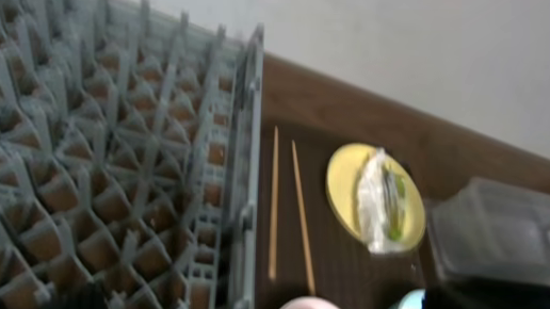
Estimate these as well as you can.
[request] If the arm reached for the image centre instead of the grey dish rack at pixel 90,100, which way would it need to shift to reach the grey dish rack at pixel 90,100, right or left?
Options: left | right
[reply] left
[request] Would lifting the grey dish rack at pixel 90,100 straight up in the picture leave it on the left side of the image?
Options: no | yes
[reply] yes
